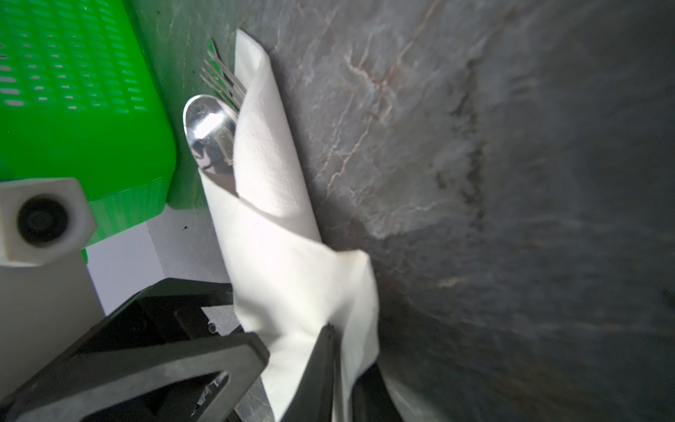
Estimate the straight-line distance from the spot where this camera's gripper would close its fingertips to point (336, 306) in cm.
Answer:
1.8

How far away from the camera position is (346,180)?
0.082 metres

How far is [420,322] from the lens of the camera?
0.246ft

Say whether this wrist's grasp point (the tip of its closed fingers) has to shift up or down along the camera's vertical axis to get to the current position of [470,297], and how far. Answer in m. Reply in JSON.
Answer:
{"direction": "up", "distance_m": 0.027}

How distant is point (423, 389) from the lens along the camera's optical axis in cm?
8.1

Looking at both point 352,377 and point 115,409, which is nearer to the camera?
point 352,377

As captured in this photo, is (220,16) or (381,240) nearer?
(381,240)

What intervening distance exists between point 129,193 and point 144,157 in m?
0.037

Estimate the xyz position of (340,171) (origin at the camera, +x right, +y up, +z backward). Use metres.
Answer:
(0.000, 0.010, -0.083)

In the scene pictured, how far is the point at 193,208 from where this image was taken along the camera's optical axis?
9.23 inches

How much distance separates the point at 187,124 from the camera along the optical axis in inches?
4.53

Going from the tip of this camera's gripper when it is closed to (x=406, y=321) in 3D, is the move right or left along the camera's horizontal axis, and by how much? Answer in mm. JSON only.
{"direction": "right", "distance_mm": 23}

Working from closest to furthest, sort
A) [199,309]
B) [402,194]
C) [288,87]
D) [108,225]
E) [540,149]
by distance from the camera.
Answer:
[540,149] → [402,194] → [288,87] → [199,309] → [108,225]

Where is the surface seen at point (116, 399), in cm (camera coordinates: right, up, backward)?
(-8.6, -7.0, -9.1)

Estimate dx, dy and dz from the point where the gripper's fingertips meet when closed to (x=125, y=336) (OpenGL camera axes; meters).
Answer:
(-0.112, -0.015, -0.030)

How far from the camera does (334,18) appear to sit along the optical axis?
2.75 inches

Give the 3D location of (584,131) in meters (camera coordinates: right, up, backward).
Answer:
(0.042, 0.012, -0.041)

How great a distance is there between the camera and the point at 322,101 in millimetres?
81

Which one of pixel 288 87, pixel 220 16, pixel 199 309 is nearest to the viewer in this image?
pixel 288 87

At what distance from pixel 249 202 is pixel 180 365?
0.222 feet

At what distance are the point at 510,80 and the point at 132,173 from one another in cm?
24.9

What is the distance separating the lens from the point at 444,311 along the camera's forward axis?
0.068m

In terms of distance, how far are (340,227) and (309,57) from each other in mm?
57

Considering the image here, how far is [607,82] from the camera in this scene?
1.49 inches

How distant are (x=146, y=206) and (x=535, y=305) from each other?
33.0 cm

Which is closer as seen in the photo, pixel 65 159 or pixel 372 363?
pixel 372 363
